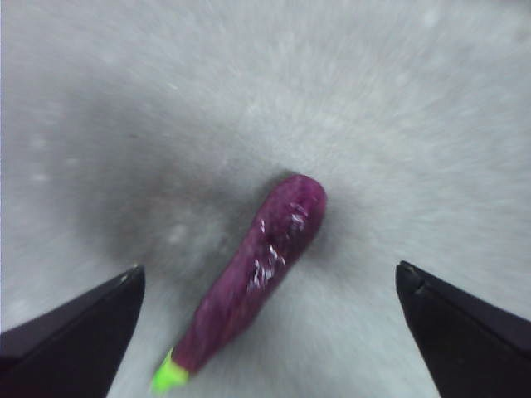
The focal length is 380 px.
> Give your best guess for how wide the eggplant at (261, 269) is.
1.3 inches
> Tell me the distance between the camera and the eggplant at (261, 269).
9.5 inches
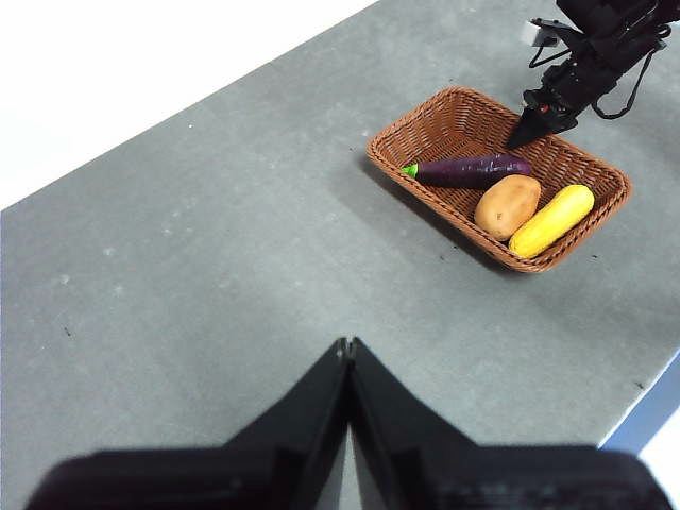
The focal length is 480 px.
> Give your best guess for how wide the long yellow corn cob at (551, 220) is.
1.5 inches
> Tell me the distance between the camera and the long yellow corn cob at (551, 220).
21.7 inches
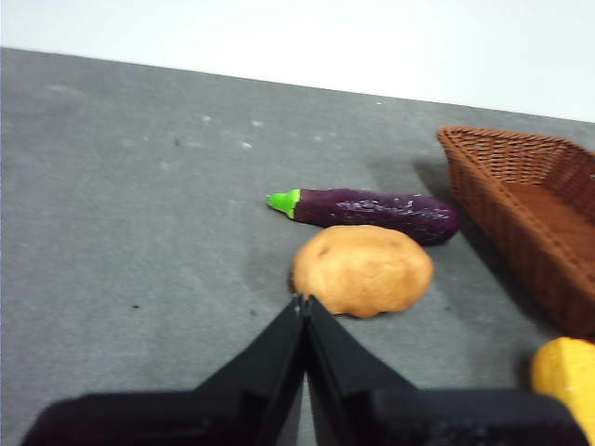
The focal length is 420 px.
> Give your best guess for how wide the potato at (363, 269) is.
2.4 inches
> Tell me the distance between the camera and the basket at (530, 224).
12.6 inches
